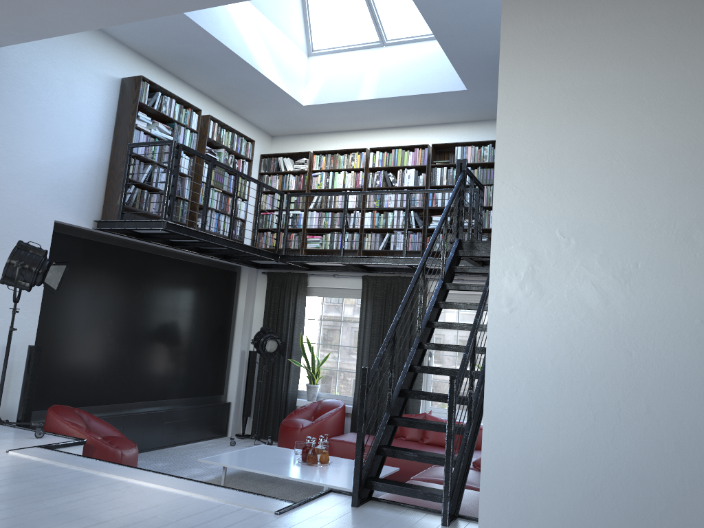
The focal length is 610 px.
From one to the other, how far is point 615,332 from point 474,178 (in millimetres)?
3846

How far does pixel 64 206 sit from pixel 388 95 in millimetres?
3965

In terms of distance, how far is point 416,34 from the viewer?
7.58 m

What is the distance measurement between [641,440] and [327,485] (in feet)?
10.7

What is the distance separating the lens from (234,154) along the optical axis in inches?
327

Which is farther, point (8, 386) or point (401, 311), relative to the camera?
point (8, 386)

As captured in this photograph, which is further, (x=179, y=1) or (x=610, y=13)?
(x=179, y=1)

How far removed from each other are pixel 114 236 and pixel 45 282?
5.72ft

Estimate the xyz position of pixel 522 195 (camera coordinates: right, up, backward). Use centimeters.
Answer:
(88, 23, -314)

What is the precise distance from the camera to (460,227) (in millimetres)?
5897

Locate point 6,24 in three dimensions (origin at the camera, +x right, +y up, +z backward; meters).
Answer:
(-2.84, 1.77, -5.01)

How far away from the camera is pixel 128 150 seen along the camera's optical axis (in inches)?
252

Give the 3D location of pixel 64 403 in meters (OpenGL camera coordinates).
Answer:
(-2.94, -1.68, -6.24)

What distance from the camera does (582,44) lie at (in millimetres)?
3153

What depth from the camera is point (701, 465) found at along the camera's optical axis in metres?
2.62

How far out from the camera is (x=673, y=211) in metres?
2.84

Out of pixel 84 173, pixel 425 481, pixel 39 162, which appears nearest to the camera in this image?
pixel 425 481

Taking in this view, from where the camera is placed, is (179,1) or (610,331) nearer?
(610,331)

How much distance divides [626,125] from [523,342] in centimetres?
118

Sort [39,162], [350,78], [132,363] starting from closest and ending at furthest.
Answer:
[39,162] < [132,363] < [350,78]

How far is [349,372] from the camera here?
846 centimetres

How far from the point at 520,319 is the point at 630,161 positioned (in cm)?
93

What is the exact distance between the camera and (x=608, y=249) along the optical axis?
9.60 feet
